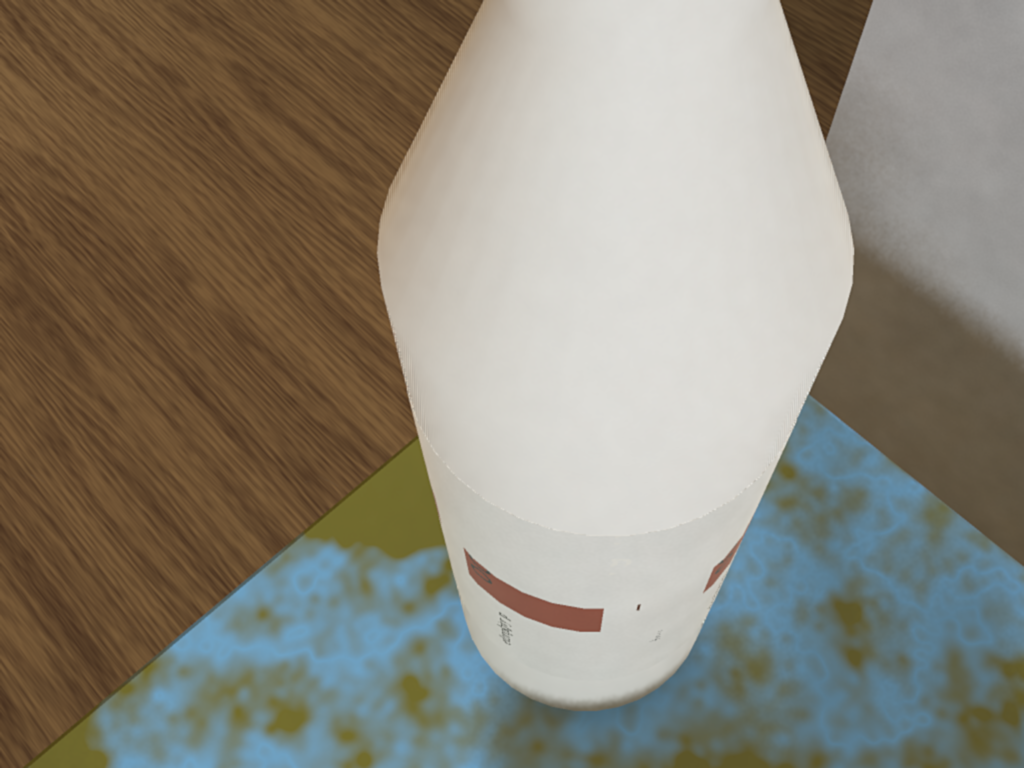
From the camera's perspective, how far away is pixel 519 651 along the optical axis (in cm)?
27.6

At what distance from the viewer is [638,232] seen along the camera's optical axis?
132 millimetres

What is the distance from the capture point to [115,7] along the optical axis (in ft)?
5.262

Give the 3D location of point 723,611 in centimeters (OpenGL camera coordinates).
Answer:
(6.5, -7.0, -33.1)

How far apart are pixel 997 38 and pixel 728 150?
1.079 ft

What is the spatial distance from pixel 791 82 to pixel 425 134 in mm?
51

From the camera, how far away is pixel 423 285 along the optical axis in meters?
0.156

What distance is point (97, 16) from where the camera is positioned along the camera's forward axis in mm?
1596

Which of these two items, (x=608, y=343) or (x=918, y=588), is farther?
(x=918, y=588)

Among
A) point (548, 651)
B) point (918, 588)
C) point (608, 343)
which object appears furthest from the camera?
point (918, 588)

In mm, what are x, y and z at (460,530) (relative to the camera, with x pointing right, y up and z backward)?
(-11, -30, -223)

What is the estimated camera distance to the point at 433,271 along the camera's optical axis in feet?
0.500

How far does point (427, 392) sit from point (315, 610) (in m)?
0.185

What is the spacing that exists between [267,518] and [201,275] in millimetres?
353

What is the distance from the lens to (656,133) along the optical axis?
12.4 cm

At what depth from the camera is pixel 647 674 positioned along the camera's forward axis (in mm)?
291

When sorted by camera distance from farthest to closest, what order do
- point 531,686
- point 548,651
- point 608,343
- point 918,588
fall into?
point 918,588 → point 531,686 → point 548,651 → point 608,343

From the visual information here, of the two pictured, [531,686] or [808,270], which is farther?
[531,686]

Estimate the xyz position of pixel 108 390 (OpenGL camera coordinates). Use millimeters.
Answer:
(-487, -8, -1295)

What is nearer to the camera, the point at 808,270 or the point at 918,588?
the point at 808,270

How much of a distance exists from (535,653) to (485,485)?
0.100m

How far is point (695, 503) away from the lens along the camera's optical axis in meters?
0.180

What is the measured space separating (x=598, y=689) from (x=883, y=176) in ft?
1.004
